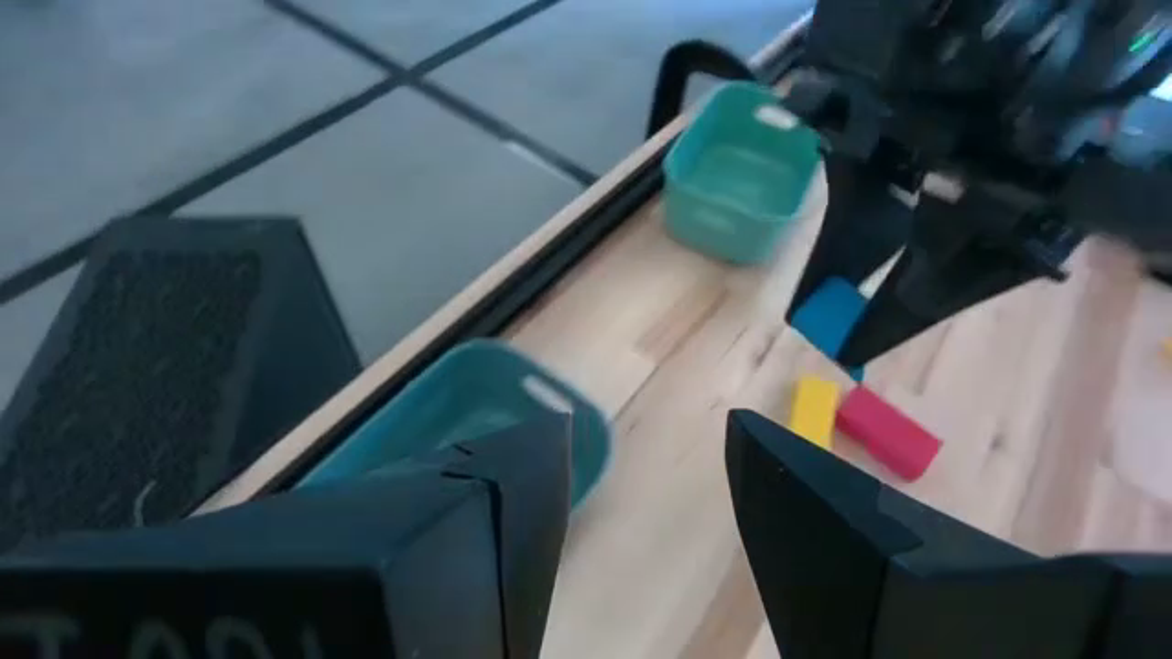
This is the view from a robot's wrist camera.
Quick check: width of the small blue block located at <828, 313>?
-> 0.028 metres.
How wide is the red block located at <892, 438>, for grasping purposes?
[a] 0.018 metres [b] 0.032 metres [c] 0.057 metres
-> b
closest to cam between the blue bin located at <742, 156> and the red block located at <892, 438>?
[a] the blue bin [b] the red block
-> b
